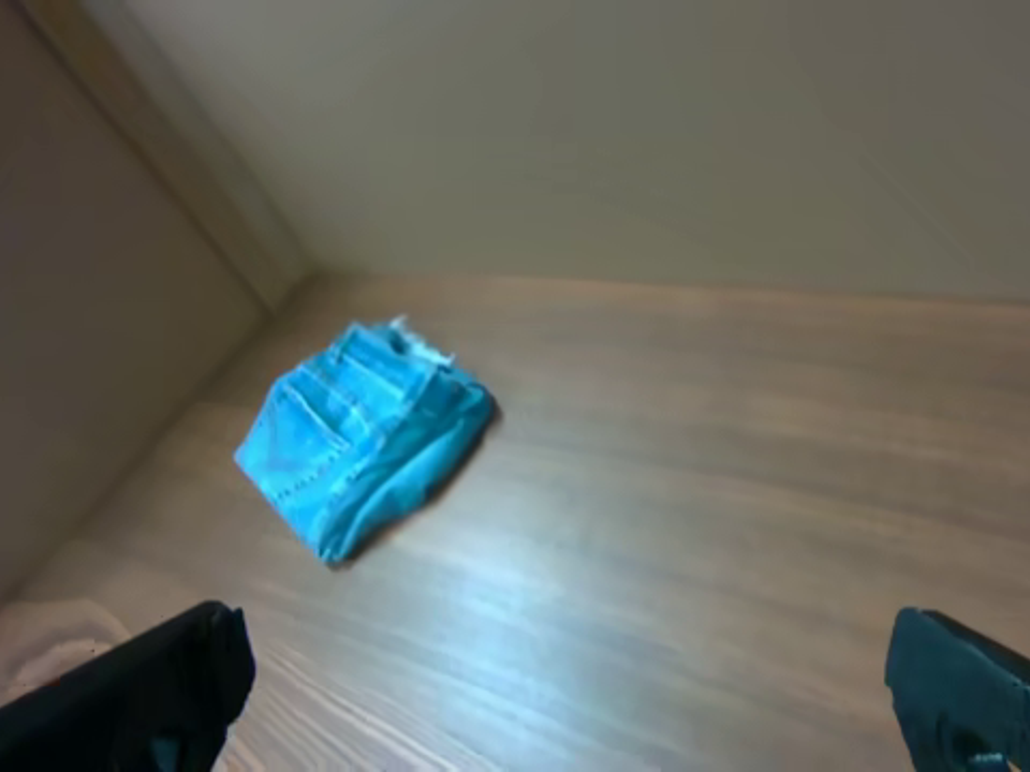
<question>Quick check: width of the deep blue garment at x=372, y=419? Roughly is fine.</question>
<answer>22 cm</answer>
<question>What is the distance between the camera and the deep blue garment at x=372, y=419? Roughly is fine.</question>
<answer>72 cm</answer>
